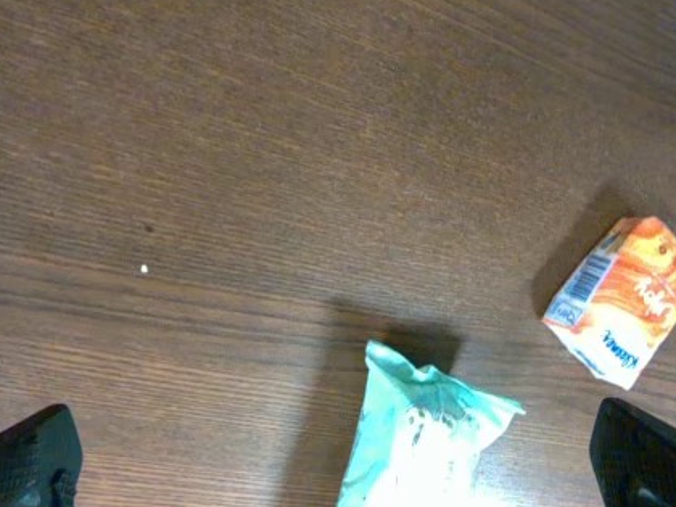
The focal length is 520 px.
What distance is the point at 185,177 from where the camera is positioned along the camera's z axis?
21.3 cm

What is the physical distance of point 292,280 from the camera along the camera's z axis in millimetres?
233

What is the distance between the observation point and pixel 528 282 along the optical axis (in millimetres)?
270

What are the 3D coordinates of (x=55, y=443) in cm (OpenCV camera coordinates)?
(-4.8, 3.2, 8.8)

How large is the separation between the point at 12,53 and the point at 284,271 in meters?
0.132

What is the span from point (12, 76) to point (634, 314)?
0.958ft

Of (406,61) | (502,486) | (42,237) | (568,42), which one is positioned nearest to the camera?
(42,237)

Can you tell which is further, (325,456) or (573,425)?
(573,425)

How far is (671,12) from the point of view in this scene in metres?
0.272

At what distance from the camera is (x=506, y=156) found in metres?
0.255

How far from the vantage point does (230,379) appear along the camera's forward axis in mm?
231

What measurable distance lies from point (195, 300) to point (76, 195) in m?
0.062

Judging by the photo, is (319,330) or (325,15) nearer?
(325,15)

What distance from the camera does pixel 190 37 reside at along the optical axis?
0.206 m

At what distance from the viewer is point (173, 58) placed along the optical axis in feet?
0.672

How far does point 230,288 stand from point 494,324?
0.443 ft

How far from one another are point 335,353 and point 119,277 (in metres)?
0.100

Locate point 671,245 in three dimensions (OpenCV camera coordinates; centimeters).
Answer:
(17.1, -0.4, 26.4)

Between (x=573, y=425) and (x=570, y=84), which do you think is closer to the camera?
(x=570, y=84)

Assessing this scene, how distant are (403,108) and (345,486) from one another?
6.78 inches

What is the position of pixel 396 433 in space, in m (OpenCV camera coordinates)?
(0.024, 0.074, 0.216)

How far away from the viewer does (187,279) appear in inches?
8.63

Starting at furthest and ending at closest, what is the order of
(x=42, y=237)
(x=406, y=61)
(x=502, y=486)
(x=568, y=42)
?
(x=502, y=486)
(x=568, y=42)
(x=406, y=61)
(x=42, y=237)
